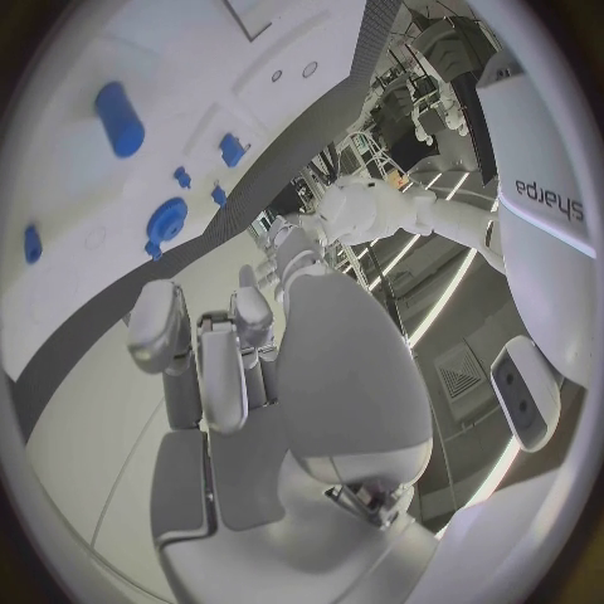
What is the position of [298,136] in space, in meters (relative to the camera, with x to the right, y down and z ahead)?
(0.003, -0.301, 0.319)

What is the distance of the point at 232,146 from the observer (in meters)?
0.158

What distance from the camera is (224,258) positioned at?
1.250 m

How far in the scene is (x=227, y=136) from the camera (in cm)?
15.4

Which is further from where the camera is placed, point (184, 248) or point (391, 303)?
point (391, 303)

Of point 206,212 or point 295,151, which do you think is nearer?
point 206,212

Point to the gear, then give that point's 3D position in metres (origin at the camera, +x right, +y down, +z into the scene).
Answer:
(166, 220), at (-0.168, -0.083, 0.171)

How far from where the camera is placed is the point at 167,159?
11.3cm

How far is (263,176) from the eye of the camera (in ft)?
1.281

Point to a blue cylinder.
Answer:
(120, 120)

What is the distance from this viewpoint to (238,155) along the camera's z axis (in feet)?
0.535

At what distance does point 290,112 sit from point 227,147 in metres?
0.122

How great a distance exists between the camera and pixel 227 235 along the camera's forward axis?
59.2 cm

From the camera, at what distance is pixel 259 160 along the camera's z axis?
11.60 inches

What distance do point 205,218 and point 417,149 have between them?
3955 millimetres

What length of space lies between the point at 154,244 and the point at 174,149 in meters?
0.128

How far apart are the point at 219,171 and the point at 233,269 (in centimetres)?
116.5

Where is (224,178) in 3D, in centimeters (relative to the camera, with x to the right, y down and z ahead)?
(-12.1, -16.4, 23.9)

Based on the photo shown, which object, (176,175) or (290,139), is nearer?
(176,175)
